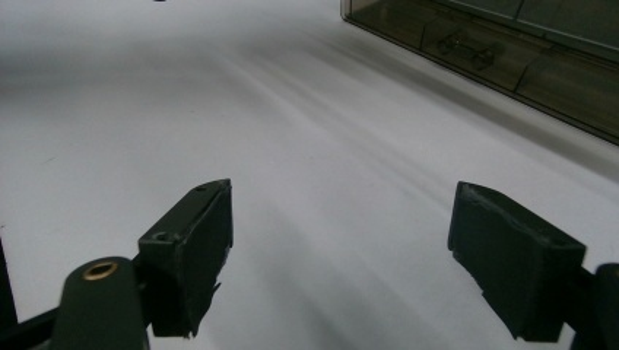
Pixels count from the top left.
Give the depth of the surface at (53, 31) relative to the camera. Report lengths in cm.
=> Approximately 31.2 cm.
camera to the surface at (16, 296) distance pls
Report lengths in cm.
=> I'd say 14.1 cm.
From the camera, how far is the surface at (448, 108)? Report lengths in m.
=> The surface at (448, 108) sits about 0.193 m away.
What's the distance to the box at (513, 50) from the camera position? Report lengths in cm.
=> About 18.0 cm from the camera.
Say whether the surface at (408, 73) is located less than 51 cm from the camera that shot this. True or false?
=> true
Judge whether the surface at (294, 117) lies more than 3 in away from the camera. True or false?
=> true
